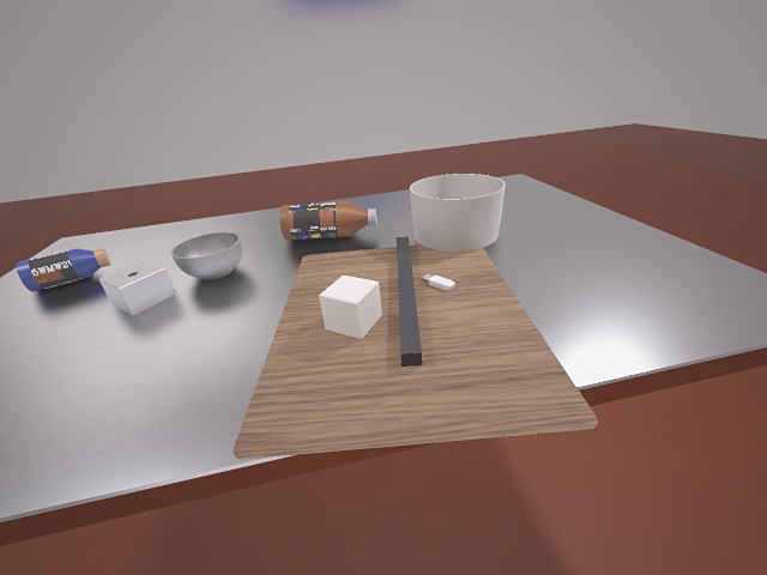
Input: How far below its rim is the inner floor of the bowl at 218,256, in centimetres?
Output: about 5 cm
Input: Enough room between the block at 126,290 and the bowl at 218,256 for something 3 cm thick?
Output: no
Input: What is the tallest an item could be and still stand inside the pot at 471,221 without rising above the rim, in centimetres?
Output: about 8 cm
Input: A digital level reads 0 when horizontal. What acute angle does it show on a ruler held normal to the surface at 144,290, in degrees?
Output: about 0 deg
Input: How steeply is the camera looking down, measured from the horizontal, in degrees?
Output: about 30 deg
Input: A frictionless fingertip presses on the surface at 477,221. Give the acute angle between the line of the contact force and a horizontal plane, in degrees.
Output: about 3 deg
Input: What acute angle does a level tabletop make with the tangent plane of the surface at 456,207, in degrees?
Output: about 89 deg
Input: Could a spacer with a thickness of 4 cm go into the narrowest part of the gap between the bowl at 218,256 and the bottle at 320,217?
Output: yes
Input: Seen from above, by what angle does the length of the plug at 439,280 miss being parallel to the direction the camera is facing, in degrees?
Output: about 44 deg
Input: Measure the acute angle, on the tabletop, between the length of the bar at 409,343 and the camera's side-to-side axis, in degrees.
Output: about 89 deg
